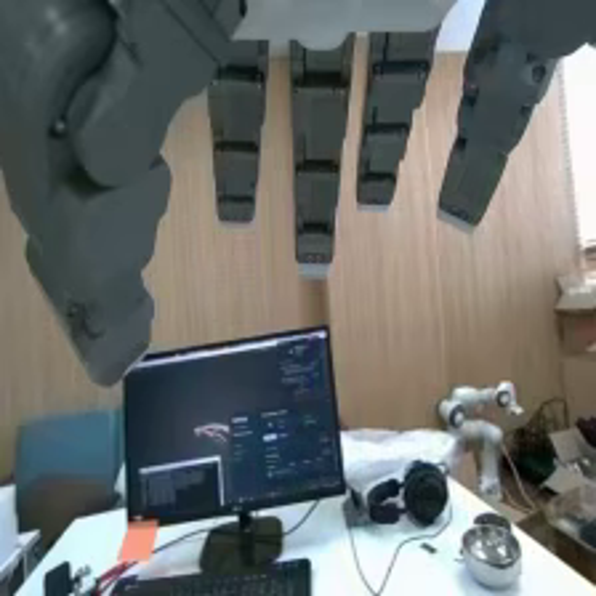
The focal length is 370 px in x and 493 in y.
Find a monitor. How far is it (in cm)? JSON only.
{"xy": [240, 429], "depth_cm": 94.2}
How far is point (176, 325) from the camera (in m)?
2.594
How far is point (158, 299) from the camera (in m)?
2.587
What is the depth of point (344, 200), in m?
2.612
